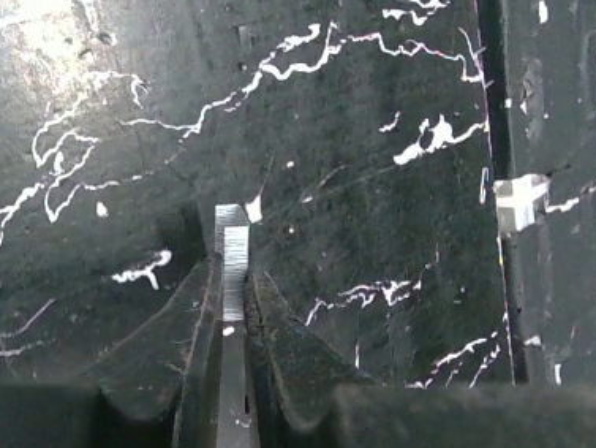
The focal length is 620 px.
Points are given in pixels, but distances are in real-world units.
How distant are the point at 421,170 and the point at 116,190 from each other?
0.10 m

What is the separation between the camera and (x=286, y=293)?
0.18 metres

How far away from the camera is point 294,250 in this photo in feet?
0.59

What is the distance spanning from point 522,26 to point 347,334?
0.12m

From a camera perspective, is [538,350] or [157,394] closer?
[157,394]

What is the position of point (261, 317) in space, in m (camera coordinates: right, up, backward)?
(-0.006, -0.016, -0.108)

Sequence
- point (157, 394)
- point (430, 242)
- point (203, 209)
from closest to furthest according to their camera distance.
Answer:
point (157, 394)
point (203, 209)
point (430, 242)

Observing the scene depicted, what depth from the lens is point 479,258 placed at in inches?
9.03

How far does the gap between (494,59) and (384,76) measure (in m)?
0.05

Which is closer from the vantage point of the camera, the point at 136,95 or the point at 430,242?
the point at 136,95

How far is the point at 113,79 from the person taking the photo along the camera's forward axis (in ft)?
0.46

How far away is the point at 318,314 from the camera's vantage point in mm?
189

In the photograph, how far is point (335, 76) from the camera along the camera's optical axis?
17.8 cm

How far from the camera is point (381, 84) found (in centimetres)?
18.8

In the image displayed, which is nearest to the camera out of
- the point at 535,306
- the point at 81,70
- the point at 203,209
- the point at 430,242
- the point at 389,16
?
the point at 81,70

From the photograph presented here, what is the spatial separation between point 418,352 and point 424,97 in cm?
8.6

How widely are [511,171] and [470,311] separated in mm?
53

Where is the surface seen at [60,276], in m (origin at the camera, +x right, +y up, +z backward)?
(-0.056, -0.012, -0.142)

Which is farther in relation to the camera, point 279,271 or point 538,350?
point 538,350

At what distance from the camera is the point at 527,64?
22.9 cm

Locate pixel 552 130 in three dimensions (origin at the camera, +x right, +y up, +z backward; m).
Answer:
(0.097, 0.036, -0.244)

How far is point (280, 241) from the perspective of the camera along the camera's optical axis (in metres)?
0.18

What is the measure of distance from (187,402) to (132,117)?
0.09m
